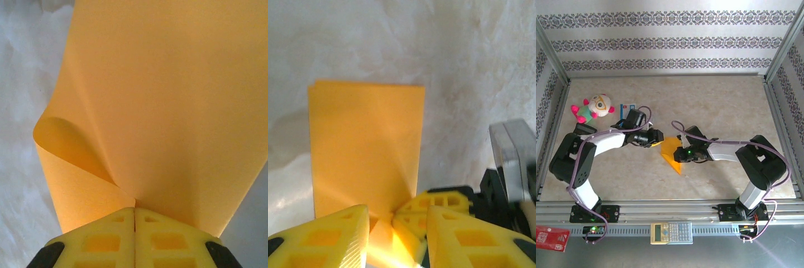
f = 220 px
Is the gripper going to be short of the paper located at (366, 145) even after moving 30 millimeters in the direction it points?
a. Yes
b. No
a
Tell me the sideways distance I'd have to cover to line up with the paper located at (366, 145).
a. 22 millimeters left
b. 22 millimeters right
a
